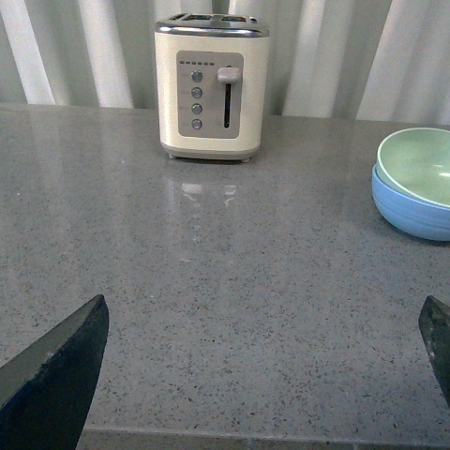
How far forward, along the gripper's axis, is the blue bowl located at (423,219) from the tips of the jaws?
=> Around 24.2 cm.
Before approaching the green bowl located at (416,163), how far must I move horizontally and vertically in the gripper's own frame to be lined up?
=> Right: 21.9 cm, down: 8.3 cm.
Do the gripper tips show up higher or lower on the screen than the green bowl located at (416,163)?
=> Lower.
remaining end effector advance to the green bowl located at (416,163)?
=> Around 34.5 cm.
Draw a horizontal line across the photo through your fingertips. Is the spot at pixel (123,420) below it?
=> Yes.
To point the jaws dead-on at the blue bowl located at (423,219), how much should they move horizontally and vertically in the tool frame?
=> Right: 18.5 cm, down: 10.3 cm.
